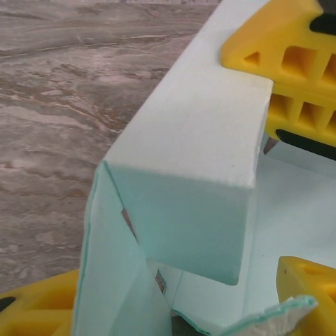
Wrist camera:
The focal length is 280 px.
**Question:** How far off are the gripper fingertips from the paper box at pixel [185, 175]?
A: 12 cm B: 4 cm C: 7 cm D: 19 cm
**Answer:** B

